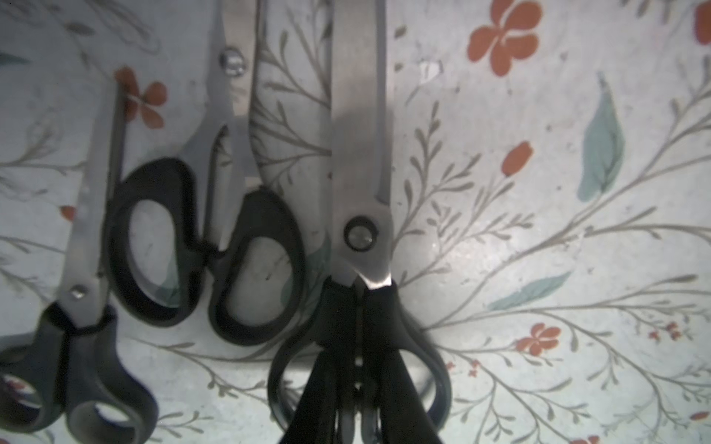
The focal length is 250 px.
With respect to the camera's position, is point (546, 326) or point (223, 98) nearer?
point (223, 98)

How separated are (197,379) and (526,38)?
0.151 m

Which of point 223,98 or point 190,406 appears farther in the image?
point 190,406

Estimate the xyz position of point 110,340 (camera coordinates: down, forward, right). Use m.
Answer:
(0.040, 0.090, -0.089)

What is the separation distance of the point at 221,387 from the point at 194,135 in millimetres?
92

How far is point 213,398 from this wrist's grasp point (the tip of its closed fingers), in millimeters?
62

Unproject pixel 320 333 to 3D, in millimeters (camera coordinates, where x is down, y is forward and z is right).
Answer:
(34, 80, -11)

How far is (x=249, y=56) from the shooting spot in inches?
2.40

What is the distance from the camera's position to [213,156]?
0.069m

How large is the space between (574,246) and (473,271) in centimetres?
3.2

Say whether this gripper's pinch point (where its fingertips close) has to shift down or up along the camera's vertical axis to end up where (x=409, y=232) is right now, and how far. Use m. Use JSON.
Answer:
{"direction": "up", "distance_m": 0.047}

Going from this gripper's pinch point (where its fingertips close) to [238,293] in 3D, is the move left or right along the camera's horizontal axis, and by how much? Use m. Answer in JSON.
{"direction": "left", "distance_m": 0.040}

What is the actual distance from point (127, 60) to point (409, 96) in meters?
0.071

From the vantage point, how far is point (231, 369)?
98 millimetres

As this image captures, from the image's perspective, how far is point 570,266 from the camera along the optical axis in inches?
3.22

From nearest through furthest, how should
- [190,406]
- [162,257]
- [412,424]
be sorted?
[412,424] < [162,257] < [190,406]

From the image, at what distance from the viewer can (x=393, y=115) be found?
0.065m

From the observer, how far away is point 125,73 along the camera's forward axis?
6.2 centimetres

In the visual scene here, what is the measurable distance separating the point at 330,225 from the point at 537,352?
9.1 cm

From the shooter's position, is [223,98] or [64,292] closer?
[223,98]

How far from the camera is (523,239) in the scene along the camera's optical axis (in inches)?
3.09

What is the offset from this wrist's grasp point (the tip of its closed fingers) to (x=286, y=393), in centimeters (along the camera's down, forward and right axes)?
(1.4, 0.5, -2.8)

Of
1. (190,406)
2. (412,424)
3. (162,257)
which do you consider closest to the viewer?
(412,424)

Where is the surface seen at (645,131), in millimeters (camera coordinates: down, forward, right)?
(-23, 67, 79)

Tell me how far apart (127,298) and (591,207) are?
0.476 feet

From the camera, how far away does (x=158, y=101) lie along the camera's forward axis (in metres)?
0.065

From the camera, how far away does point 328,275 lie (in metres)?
0.082
